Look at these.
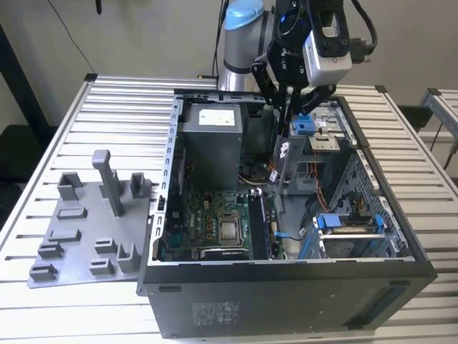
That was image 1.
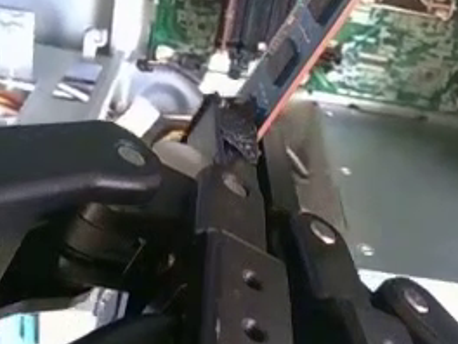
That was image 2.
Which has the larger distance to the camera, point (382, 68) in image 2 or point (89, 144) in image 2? Looking at point (382, 68) in image 2 and point (89, 144) in image 2, the one further back is point (382, 68) in image 2.
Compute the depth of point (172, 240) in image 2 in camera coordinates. Seen from the camera, point (172, 240) in image 2 lies at a depth of 11.2 centimeters.
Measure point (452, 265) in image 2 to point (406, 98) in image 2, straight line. Measured in 3D, the distance from point (452, 265) in image 2 to point (406, 98) in image 2 is 13.1 centimeters.
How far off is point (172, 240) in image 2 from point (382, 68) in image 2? The segment joining point (382, 68) in image 2 and point (172, 240) in image 2 has a length of 26.9 centimeters.
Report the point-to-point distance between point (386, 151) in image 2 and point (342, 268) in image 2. The direct distance between point (386, 151) in image 2 and point (342, 268) in image 2 works out to 22.9 centimeters.
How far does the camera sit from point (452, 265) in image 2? Relative to the camera, point (452, 265) in image 2 sits at a depth of 25.9 centimeters.
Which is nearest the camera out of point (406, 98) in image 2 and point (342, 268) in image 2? Of point (406, 98) in image 2 and point (342, 268) in image 2, nearest the camera position is point (342, 268) in image 2.
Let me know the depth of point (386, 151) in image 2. The distance between the lens and point (386, 151) in image 2 is 33.6 centimeters.
